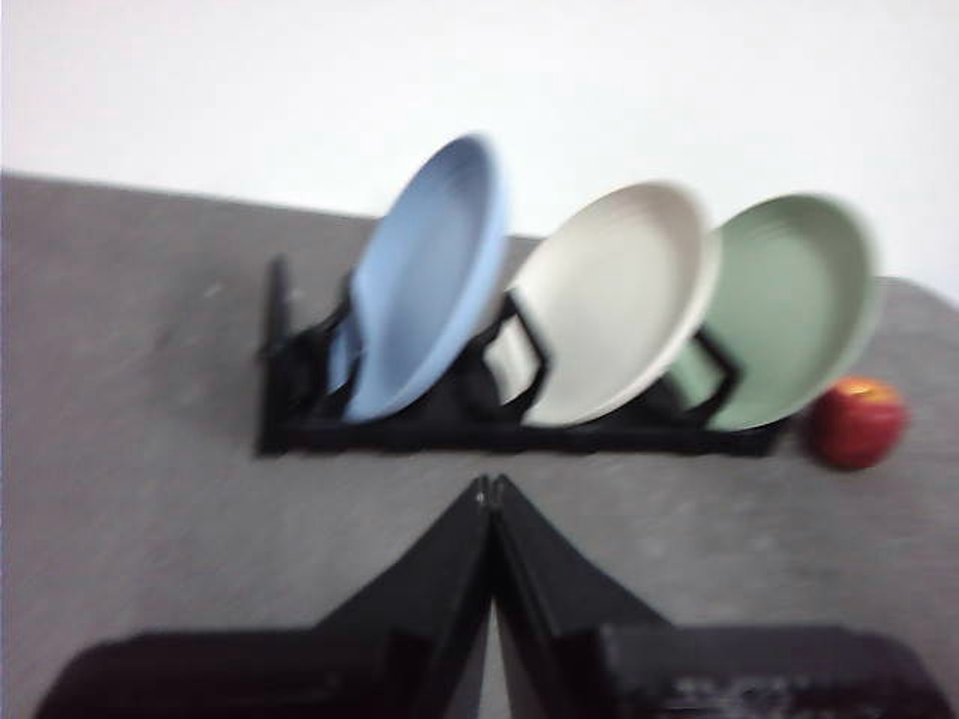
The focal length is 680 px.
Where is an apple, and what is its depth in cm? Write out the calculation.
Position in the image: (857, 420)
Opposite edges: (842, 466), (871, 379)
Size in the image = sqrt((871 - 842)^2 + (466 - 379)^2) = 92 px
Actual size: about 7.5 cm
Depth = focal length * actual size / size in the image = 680 * 7.5 / 92 = 55.4 cm
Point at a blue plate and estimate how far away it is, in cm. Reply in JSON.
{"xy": [424, 277], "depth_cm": 47.3}
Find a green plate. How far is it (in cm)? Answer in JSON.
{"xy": [790, 313], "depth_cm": 53.9}
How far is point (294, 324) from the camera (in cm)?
55.0
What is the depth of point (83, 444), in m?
0.394
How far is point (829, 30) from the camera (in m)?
0.799
